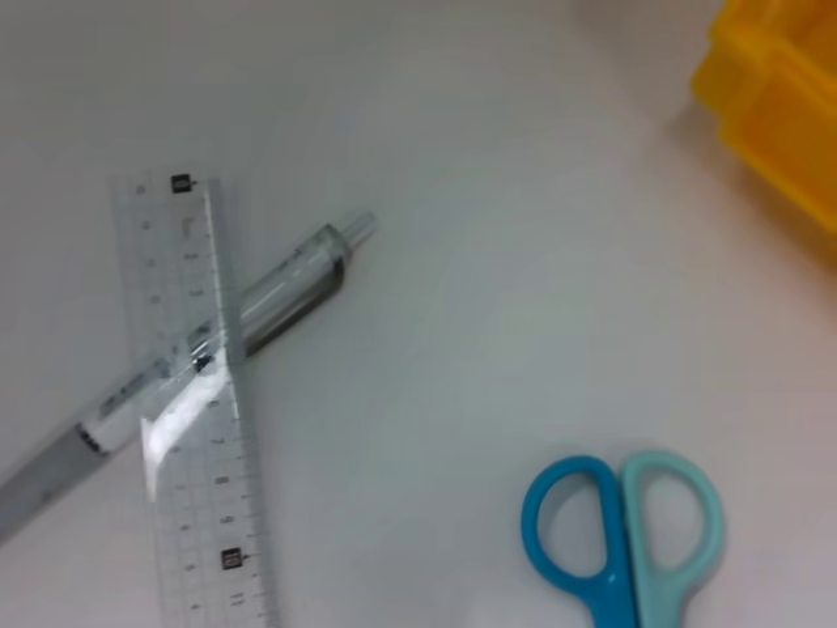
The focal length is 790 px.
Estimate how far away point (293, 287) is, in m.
0.22
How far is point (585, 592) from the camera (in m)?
0.20
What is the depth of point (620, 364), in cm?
22.0
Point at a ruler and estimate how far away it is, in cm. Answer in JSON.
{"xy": [199, 435], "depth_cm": 21.2}
